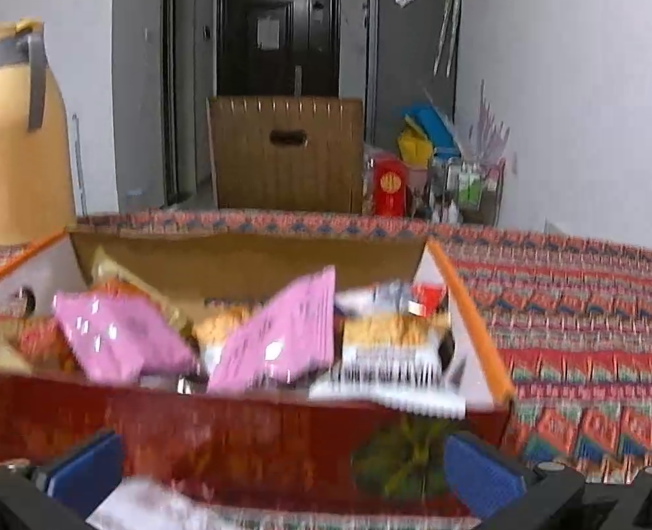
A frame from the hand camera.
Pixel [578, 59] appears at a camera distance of 1250 millimeters.
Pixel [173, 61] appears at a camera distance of 3474 millimeters.
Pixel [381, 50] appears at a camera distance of 2794 millimeters.
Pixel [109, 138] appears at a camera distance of 2586 millimeters.
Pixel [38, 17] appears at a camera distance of 2287 millimeters.
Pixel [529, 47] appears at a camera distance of 1629 millimeters.
